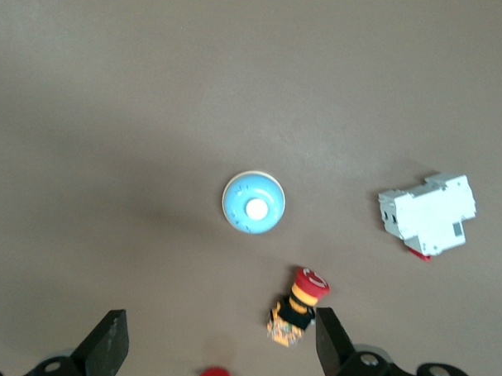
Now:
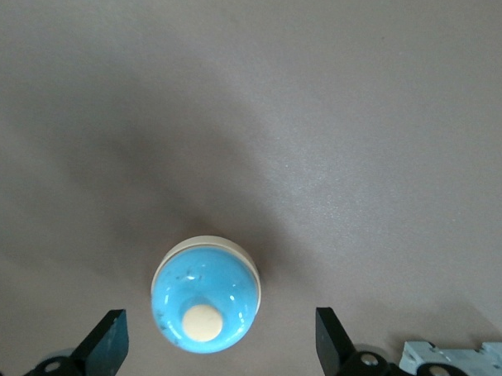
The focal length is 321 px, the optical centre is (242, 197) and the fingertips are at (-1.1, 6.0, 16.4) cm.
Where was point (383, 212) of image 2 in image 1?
[336, 123]
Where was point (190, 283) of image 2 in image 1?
[244, 193]
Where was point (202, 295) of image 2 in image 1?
[252, 196]
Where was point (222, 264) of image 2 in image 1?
[257, 180]
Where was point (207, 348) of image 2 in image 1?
[259, 227]
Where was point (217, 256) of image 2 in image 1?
[253, 177]
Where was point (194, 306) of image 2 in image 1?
[250, 201]
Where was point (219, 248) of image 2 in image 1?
[252, 173]
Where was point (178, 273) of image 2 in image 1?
[236, 190]
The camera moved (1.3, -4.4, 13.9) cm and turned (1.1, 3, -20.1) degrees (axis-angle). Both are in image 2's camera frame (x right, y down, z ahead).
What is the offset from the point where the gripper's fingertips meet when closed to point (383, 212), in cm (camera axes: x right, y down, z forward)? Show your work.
Same point in image 1: (336, 123)
Lens distortion: small
Corrected for the turn = (336, 123) rotated by (-1.1, -3, 20.1) degrees = (336, 164)
Shift in y = 164 - 212 = -48 px
Pixels from centre = 164 - 197 = -33 px
Depth = (focal length × move down - pixels from centre × move ahead) / shift = (321 × (-4.4) - (-33) × 13.9) / (-48) = (-1412.4 - (-458.7)) / (-48) = -953.7 / (-48) = 19.9 cm
Right of the camera = (x - centre x) × depth / focal length = (383 - 242) × 19.9 / 321 = 8.7 cm
Down from the camera = (y - centre y) × depth / focal length = (212 - 197) × 19.9 / 321 = 0.9 cm
Offset = (right, down, depth) - fingertips = (8.7, 0.9, 19.9) - (-1.1, 6.0, 16.4) = (9.8, -5.1, 3.5) cm
Would the fingertips close on that exact spot? no
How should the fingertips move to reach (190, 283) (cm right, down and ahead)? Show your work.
Same point in image 1: (244, 193)
Lens distortion: small
Corrected for the turn = (244, 193) rotated by (-1.1, -3, 20.1) degrees = (228, 197)
Shift in y = 197 - 283 = -86 px
Pixels from centre = 197 - 197 = 0 px
Depth = (focal length × move down - pixels from centre × move ahead) / shift = (321 × (-4.4) - 0 × 13.9) / (-86) = (-1412.4 - 0) / (-86) = -1412.4 / (-86) = 16.4 cm
Right of the camera = (x - centre x) × depth / focal length = (190 - 242) × 16.4 / 321 = -2.7 cm
Down from the camera = (y - centre y) × depth / focal length = (283 - 197) × 16.4 / 321 = 4.4 cm
Offset = (right, down, depth) - fingertips = (-2.7, 4.4, 16.4) - (-1.1, 6.0, 16.4) = (-1.6, -1.6, 0.0) cm
Would the fingertips close on that exact spot? maybe
